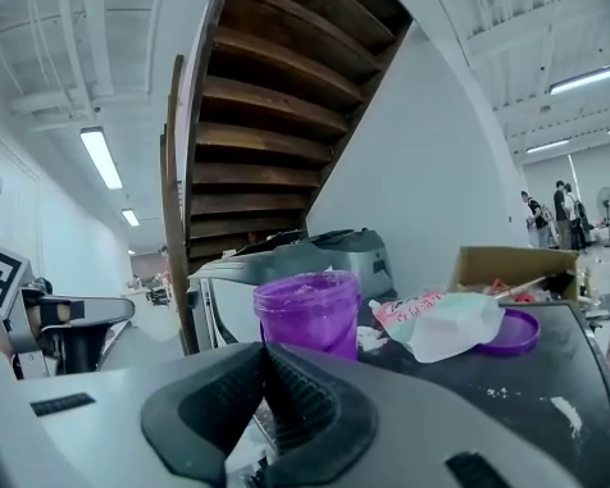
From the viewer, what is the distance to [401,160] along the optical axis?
128.3cm

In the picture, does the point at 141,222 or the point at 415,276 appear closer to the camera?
the point at 415,276

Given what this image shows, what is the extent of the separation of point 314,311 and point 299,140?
1.505 metres

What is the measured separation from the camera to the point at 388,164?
1.353 m

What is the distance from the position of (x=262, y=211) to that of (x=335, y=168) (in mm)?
820

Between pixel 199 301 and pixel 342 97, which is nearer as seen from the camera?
pixel 199 301

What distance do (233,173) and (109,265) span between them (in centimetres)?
329.9

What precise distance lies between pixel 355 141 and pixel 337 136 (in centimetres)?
16.0

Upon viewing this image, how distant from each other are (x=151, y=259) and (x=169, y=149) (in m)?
3.349

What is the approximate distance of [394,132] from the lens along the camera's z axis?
50.08 inches

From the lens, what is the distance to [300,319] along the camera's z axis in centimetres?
23.2

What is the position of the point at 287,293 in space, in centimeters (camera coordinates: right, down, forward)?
(-3.3, 10.0, 37.6)

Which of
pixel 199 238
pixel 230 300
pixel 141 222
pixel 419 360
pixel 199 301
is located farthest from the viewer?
pixel 141 222

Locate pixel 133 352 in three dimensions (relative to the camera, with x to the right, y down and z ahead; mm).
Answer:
(-2373, 1582, 1857)

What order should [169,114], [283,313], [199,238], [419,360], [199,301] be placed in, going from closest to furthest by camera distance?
[283,313] < [419,360] < [199,301] < [169,114] < [199,238]

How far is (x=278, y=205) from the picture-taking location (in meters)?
1.801

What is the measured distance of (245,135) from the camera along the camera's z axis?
1136 millimetres

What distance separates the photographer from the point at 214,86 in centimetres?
79.5

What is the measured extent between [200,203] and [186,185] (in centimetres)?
25.4

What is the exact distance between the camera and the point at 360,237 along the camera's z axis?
1215mm

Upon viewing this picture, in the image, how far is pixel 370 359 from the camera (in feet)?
1.046

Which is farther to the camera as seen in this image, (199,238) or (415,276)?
(199,238)

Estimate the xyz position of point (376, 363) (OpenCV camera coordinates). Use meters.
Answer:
(0.130, 0.205, 0.304)
